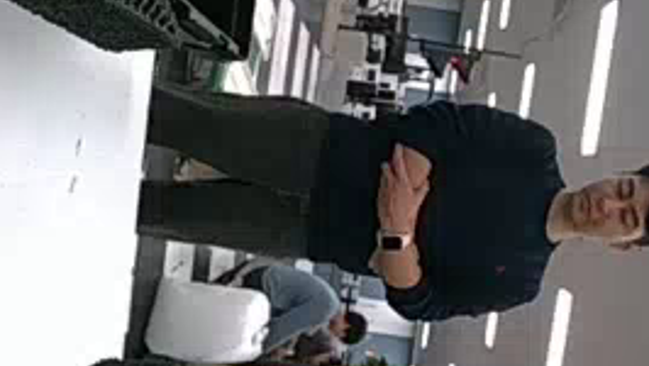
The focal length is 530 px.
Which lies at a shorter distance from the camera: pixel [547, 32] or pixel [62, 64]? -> The closer one is pixel [62, 64].
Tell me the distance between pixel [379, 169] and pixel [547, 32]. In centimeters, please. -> Approximately 594 cm.
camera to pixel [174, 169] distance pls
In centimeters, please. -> It's 274 cm away.
